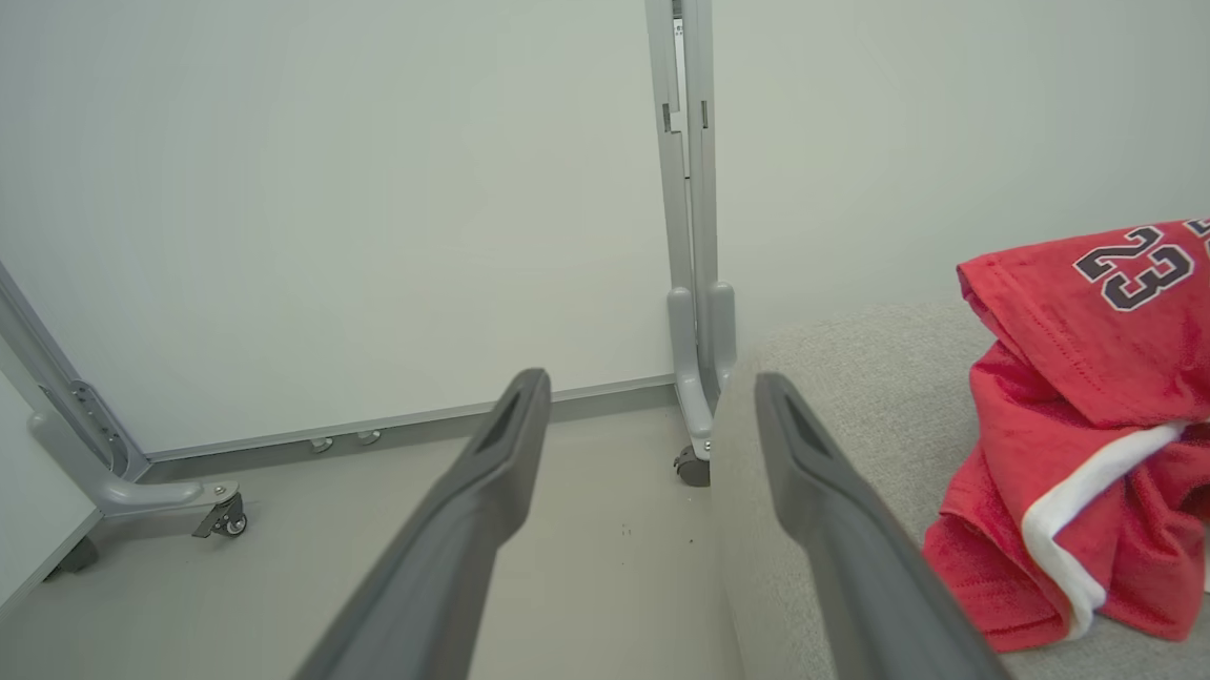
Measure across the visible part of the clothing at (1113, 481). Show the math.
Physical size ~ 16.5 cm
Edges: (1113, 230), (1113, 619)
Size in pixels = 619 - 230 = 389 px
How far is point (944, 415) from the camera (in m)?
0.311
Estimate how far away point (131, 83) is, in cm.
60.0
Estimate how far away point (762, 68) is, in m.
0.659
